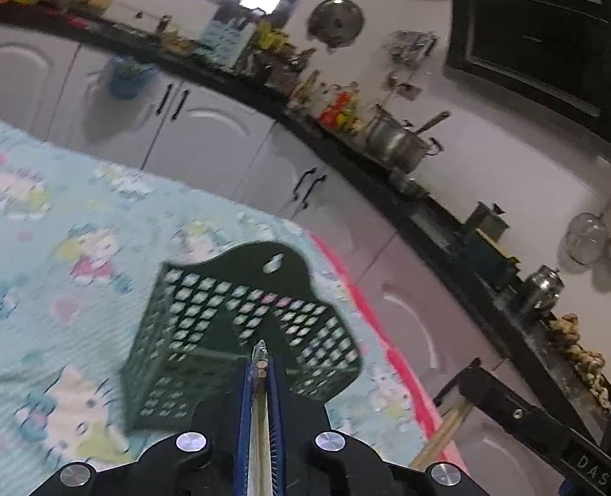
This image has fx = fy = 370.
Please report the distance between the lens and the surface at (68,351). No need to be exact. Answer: 0.26 meters
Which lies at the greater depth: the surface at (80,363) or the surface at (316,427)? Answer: the surface at (80,363)
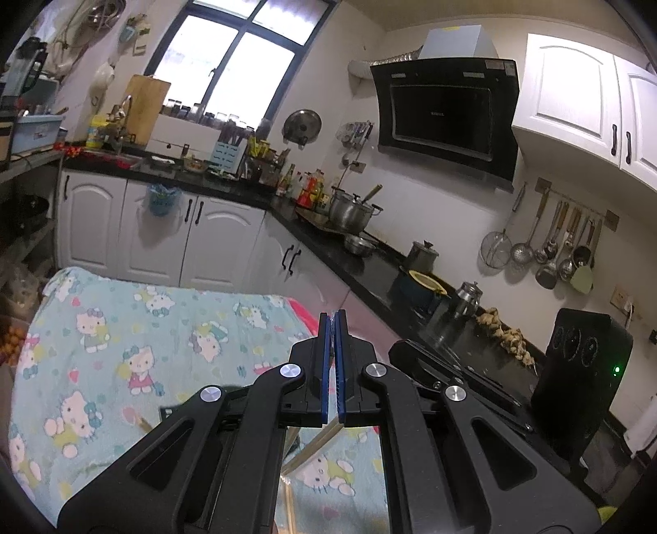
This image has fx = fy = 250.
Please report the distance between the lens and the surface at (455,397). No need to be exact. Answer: 0.06 meters
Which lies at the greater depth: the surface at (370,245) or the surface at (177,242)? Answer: the surface at (177,242)
